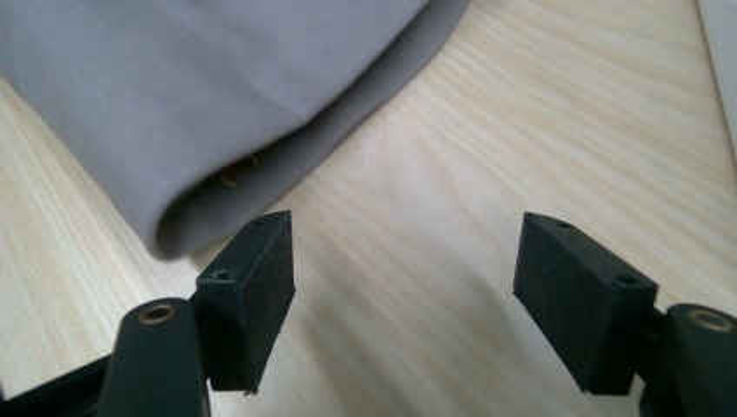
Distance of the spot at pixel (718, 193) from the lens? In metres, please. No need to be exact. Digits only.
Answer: 0.13
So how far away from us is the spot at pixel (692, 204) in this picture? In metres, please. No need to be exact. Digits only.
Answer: 0.13
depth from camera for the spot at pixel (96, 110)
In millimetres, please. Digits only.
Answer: 119
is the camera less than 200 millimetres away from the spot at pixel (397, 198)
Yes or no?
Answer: Yes
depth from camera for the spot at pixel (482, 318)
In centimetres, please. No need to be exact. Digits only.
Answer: 11
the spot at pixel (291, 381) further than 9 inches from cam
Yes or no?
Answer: No
